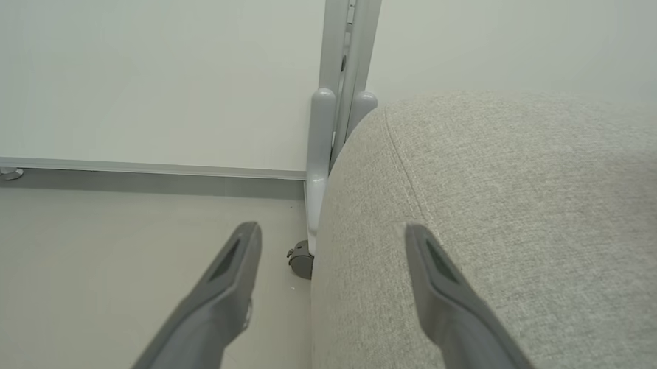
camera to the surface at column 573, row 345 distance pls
I'd say 122 millimeters.
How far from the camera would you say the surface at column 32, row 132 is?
About 584 millimeters.
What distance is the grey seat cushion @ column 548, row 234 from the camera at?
Somewhere near 162 millimeters.
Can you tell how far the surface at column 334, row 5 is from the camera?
It's roughly 520 millimeters from the lens.
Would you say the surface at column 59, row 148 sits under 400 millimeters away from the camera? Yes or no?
no
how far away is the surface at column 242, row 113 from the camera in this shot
Roughly 598 millimeters from the viewpoint.
